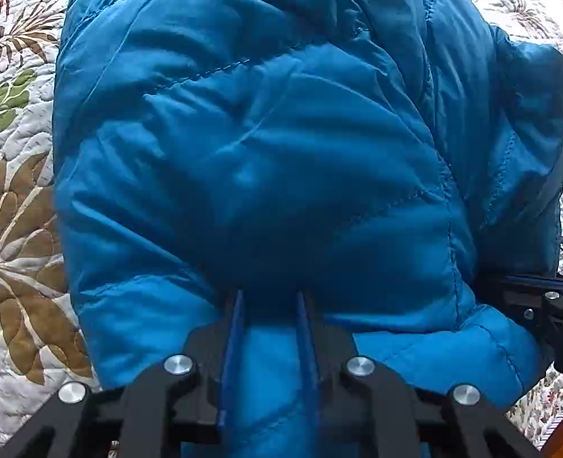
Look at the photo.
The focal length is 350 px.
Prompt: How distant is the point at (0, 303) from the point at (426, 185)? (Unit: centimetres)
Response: 21.4 centimetres

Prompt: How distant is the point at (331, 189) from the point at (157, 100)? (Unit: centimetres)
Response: 6.6 centimetres

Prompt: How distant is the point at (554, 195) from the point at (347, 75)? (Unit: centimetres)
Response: 11.7 centimetres

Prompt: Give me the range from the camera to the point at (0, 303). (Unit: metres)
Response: 0.141 metres

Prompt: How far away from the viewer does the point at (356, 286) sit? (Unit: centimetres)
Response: 11.9 centimetres

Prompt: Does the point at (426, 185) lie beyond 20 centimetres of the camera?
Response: no

